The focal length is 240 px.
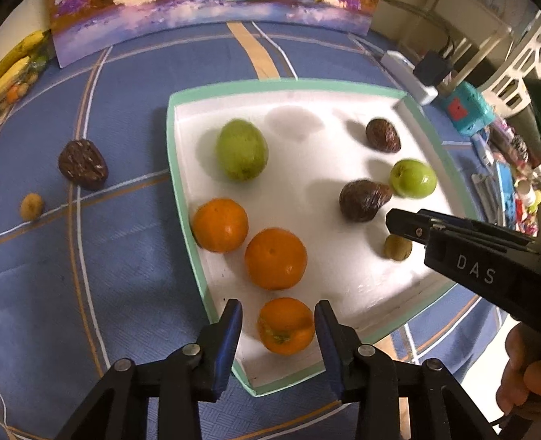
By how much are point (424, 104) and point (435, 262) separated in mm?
381

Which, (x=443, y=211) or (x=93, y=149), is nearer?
(x=93, y=149)

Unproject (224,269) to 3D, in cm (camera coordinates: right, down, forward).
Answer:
(-3.2, 3.4, 15.6)

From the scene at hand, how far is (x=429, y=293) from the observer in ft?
0.559

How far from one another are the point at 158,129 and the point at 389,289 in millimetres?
250

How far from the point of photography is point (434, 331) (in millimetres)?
169

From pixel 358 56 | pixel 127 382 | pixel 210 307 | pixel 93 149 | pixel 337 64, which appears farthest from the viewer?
pixel 358 56

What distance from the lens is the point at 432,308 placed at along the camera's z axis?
17.7 centimetres

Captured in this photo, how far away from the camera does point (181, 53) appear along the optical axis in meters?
0.231

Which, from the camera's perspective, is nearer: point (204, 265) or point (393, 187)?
point (204, 265)

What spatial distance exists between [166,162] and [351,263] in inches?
6.80

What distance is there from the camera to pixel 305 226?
0.587ft

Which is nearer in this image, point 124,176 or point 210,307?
point 210,307

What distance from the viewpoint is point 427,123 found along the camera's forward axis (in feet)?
0.781

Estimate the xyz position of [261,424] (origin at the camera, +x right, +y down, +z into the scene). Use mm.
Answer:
(-8, 144, 119)

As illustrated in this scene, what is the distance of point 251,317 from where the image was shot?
5.84 inches

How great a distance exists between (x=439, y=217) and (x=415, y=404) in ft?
0.473

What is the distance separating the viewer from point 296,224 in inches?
7.01

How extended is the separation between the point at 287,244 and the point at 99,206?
6.04 inches

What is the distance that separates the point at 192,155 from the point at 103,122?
0.380ft

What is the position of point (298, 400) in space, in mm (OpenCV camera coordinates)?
(20, 129, 131)

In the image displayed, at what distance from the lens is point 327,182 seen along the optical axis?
0.198m

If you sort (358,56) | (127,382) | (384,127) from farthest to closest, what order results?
(358,56)
(384,127)
(127,382)
